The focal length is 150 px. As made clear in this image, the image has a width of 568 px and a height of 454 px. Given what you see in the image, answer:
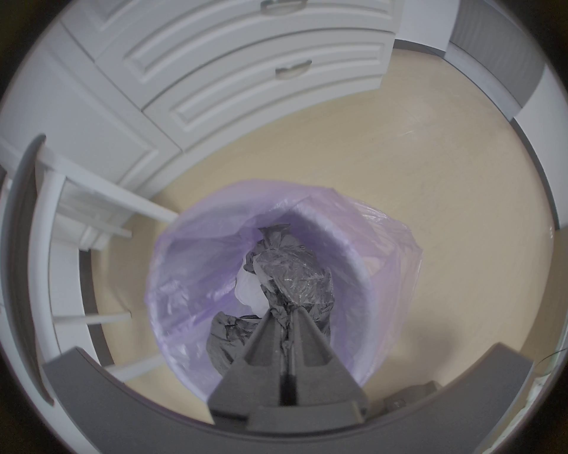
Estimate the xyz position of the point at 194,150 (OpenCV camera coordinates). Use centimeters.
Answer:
(-29.5, -25.2, 42.8)

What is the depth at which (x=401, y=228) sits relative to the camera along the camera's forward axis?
0.321 meters

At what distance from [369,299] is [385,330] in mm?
312

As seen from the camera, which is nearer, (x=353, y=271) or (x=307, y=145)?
(x=353, y=271)

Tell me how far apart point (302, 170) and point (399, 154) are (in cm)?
30.8

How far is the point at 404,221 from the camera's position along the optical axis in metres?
0.326

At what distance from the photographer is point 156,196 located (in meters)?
0.488

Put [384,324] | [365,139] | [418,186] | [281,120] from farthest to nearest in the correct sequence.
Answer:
[281,120] → [365,139] → [418,186] → [384,324]

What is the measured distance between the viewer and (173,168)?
440 millimetres

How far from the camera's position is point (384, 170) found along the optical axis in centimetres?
36.3

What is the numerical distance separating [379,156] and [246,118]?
41.8 centimetres

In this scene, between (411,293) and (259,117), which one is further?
(259,117)

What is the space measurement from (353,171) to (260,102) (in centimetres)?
34.0

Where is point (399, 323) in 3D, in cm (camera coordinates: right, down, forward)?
(27.5, 23.1, 27.3)

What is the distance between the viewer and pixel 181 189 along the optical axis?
0.468 metres

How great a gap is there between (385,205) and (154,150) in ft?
2.181

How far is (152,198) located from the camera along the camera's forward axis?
0.491 m

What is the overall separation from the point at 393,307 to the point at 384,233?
176mm

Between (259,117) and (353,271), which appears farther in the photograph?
(259,117)

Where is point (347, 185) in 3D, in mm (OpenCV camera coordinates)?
(165, -109, 372)

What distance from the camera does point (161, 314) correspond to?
0.130m

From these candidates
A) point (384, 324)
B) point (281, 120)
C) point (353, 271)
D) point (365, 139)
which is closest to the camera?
point (353, 271)

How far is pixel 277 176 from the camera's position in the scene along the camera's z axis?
0.412 meters
